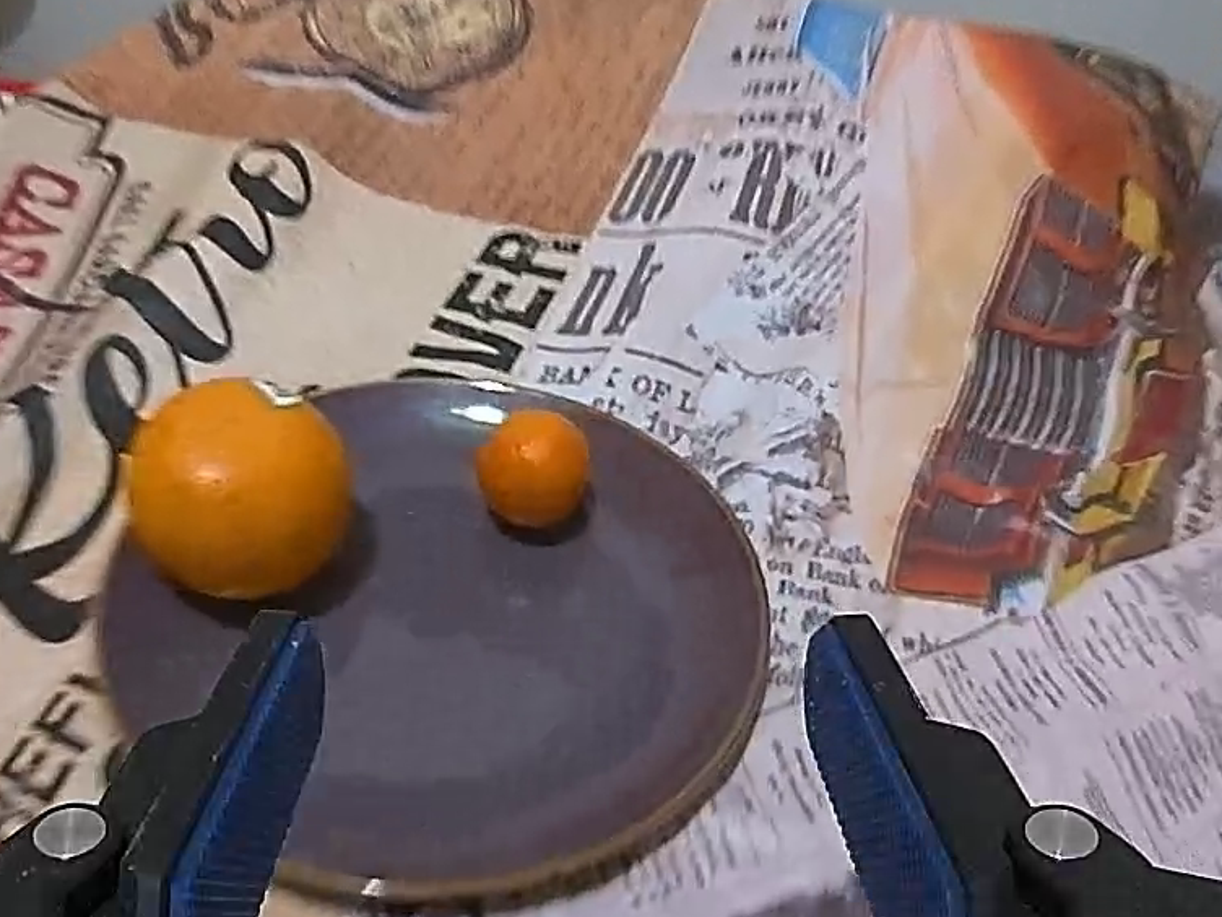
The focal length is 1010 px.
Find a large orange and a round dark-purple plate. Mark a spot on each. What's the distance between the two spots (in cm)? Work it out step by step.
Large orange: at (239, 478), depth ≈ 26.7 cm
Round dark-purple plate: at (527, 698), depth ≈ 27.3 cm
Difference in the image plane ≈ 10.0 cm
Depth difference = 27.3 - 26.7 = 0.6 cm
Total distance = √(difference in the image plane² + depth difference²) = √(10.0² + 0.6²) = 10.0 cm
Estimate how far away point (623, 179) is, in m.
0.47
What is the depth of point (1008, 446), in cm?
34.0
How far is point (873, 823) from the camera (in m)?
0.09
